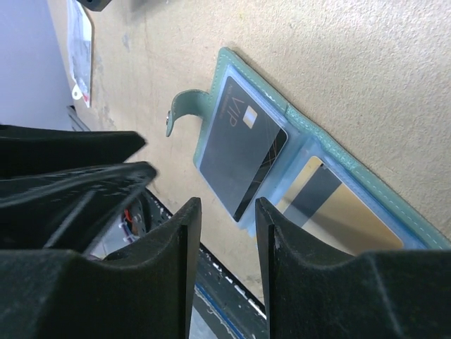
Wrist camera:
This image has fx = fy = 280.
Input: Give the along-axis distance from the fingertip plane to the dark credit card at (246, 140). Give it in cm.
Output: Along the gripper's pointing direction, the dark credit card at (246, 140) lies ahead of the fingertips by 3.5 cm.
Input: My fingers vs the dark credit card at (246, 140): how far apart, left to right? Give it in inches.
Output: The side-to-side move that centers the gripper on the dark credit card at (246, 140) is 0.4 in to the right.
